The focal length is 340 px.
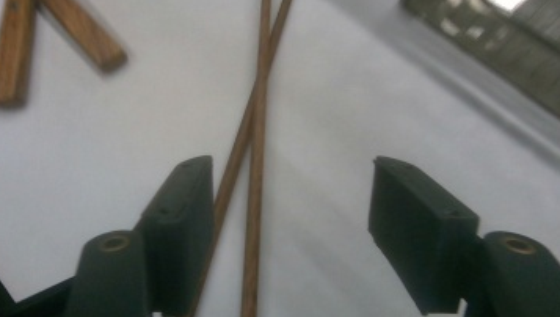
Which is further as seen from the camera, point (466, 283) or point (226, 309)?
point (226, 309)

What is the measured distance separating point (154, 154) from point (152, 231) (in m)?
0.10

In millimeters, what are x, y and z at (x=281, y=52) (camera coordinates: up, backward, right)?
(58, -187, 1)

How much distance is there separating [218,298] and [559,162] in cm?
17.3

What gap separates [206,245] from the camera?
0.09 meters

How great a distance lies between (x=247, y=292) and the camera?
0.14 meters

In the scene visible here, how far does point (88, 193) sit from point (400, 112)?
15.9 centimetres

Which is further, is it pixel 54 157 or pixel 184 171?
pixel 54 157

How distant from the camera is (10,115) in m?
0.17

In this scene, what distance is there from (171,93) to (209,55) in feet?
0.10

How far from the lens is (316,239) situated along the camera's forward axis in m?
0.15

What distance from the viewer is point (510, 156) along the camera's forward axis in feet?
0.56

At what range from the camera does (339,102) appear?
17.8 cm

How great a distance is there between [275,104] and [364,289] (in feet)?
0.32

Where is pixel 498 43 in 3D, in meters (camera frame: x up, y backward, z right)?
(0.057, -0.172, 0.106)

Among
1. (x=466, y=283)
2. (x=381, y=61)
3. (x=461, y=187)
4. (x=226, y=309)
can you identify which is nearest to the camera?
(x=466, y=283)

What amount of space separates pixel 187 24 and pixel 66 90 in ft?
0.25

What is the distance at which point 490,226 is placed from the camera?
0.522 ft

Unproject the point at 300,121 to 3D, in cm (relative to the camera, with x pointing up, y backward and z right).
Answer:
(1.9, -17.4, 1.0)

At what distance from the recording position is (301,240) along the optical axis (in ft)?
0.50

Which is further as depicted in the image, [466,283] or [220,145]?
[220,145]

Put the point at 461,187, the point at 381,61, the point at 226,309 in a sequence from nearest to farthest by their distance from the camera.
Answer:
the point at 226,309
the point at 461,187
the point at 381,61

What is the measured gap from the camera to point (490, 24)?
168mm
